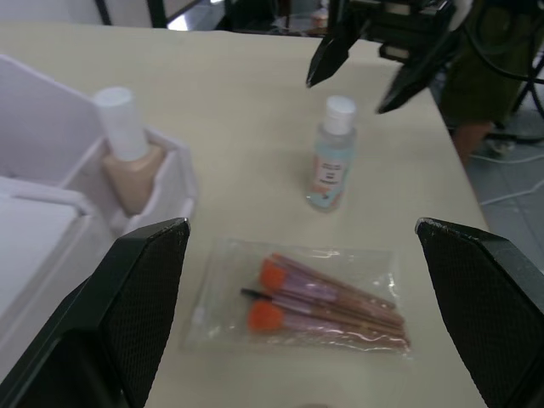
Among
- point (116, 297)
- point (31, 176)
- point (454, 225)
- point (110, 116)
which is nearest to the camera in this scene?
point (116, 297)

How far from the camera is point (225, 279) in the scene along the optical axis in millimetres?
260

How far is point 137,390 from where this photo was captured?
6.5 centimetres

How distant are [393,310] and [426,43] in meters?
0.196

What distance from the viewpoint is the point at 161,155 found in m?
0.255

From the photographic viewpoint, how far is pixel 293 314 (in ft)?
0.769

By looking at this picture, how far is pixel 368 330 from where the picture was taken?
0.747ft

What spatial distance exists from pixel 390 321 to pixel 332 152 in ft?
0.435

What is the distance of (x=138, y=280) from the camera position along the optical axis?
0.067 metres

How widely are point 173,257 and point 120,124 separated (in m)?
0.165

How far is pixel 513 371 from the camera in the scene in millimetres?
61

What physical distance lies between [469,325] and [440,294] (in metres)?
0.014

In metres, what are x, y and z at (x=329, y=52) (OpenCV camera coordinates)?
(0.046, -0.116, 0.264)

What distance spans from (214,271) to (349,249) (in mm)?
113

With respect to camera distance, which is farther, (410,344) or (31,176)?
(31,176)

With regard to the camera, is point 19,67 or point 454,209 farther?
point 454,209

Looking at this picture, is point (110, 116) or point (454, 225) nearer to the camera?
point (454, 225)

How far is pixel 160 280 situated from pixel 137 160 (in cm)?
18.2

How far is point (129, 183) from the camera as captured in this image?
0.788 ft

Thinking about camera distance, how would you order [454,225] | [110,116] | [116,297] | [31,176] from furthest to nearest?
[31,176] > [110,116] > [454,225] > [116,297]

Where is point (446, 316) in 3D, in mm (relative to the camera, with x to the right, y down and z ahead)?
(45, 30, 84)

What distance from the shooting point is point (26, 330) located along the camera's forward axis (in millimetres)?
123

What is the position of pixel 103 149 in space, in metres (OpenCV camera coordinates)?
(-0.125, -0.037, 0.249)
